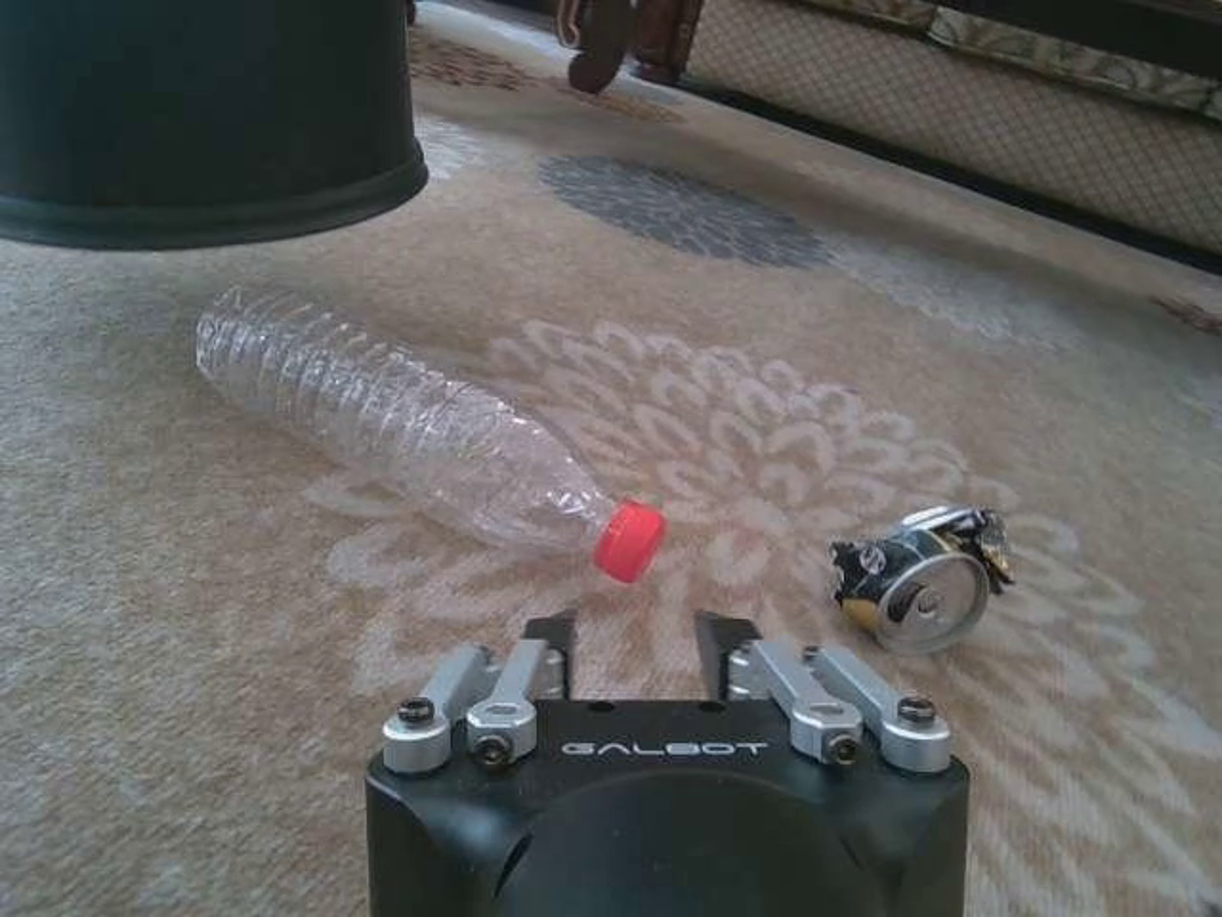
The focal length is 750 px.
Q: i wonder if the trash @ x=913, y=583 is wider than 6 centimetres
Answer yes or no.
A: yes
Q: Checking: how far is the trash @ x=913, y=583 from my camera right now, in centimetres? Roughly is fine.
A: 32 centimetres
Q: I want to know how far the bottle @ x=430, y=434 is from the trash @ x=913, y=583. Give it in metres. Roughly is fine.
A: 0.21 metres
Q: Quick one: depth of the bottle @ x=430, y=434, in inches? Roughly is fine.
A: 12 inches
